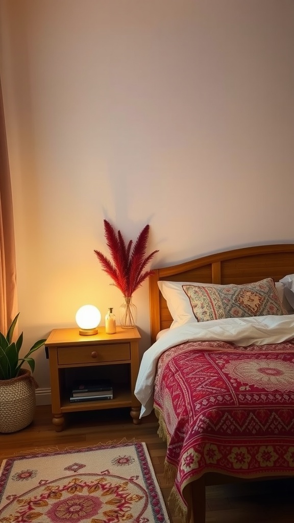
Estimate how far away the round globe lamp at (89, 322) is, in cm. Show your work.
Endpoints: (88, 304), (88, 335)
Actual size ≈ 20.4 cm
Apparent size = 335 - 304 = 31 px
Focal length ≈ 420 px
Distance from the camera = focal length * actual size / apparent size = 420 * 20.4 / 31 = 276.4 cm
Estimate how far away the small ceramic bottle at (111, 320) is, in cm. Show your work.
Endpoints: (110, 307), (110, 334)
Actual size ≈ 17.6 cm
Apparent size = 334 - 307 = 27 px
Distance from the camera = focal length * actual size / apparent size = 420 * 17.6 / 27 = 273.8 cm
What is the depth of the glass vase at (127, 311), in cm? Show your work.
Endpoints: (128, 297), (127, 329)
Actual size ≈ 22.2 cm
Apparent size = sqrt((128 - 127)^2 + (329 - 297)^2) = 32 px
Distance from the camera = focal length * actual size / apparent size = 420 * 22.2 / 32 = 291.4 cm
